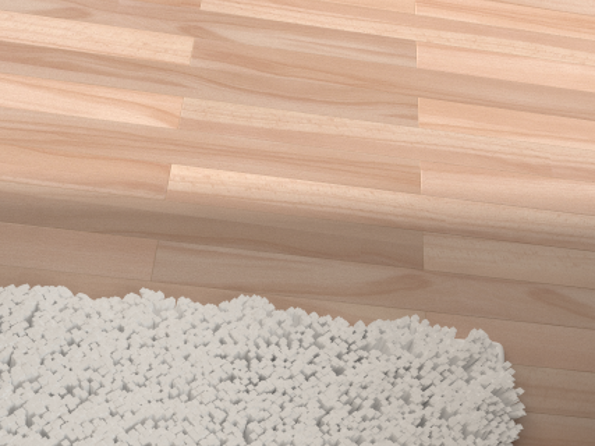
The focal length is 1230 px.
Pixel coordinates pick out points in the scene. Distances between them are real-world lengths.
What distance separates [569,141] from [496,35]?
0.32 m

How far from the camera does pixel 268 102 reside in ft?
7.12

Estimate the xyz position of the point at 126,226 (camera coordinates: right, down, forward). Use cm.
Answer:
(-26, 0, 193)

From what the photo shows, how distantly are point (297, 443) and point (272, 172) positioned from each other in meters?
0.56

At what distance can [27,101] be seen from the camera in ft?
6.87

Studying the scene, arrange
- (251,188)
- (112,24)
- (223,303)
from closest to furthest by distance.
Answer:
(223,303), (251,188), (112,24)

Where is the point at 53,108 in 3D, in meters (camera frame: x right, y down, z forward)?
(-0.40, -0.19, 2.09)

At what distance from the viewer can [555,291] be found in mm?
1937

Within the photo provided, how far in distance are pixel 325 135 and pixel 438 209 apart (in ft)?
0.80

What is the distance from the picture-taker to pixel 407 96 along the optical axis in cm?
223

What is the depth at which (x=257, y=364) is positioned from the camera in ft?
5.65

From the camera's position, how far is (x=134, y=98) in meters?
2.14

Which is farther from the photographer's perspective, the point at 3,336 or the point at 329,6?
the point at 329,6

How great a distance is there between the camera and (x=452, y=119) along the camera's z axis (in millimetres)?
2203

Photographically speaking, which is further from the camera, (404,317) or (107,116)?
(107,116)

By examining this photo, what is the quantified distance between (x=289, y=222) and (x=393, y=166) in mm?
236

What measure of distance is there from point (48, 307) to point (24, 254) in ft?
0.44

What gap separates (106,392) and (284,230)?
1.40 feet

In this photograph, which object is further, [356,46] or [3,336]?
[356,46]

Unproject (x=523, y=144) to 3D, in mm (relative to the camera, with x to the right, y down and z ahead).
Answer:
(407, -142, 2181)

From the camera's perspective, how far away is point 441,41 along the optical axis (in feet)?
7.75

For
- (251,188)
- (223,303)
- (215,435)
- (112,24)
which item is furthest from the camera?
(112,24)

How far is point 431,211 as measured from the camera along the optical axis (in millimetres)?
2031
